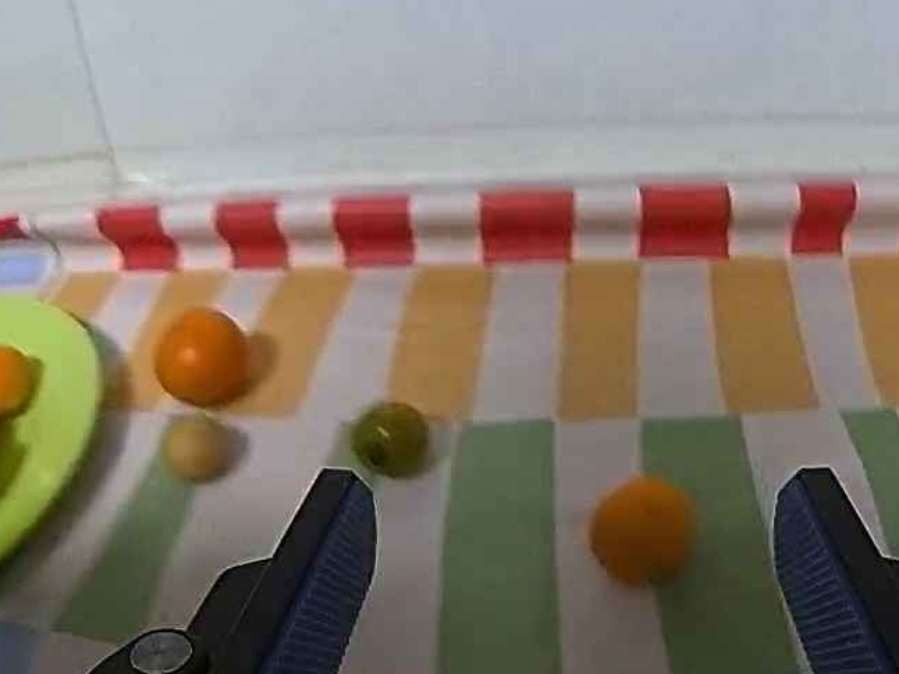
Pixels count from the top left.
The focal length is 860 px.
If you cut the picture in two and binned the half without the small orange @ (643, 527), which half, right or left, did you bin?
=> left
Would cropping away the left half of this picture keep the part of the green plate @ (63, 412) in view?
=> no
Does dragging the small orange @ (643, 527) leftward take it away from the middle of the image?
=> no
